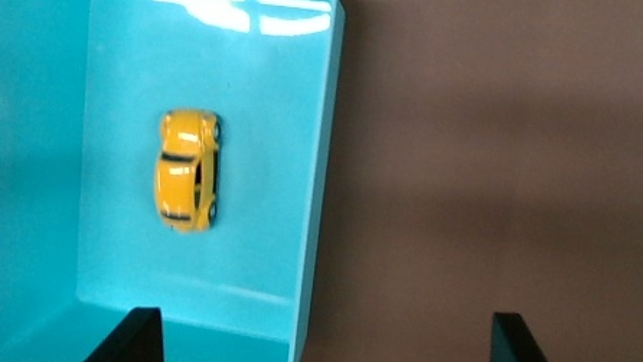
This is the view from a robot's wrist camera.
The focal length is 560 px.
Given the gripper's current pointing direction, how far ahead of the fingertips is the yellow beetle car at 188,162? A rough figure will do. 29 centimetres in the pointing direction.
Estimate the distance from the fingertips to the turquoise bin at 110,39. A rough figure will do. About 41 centimetres from the turquoise bin at 110,39.
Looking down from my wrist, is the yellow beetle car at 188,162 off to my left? yes
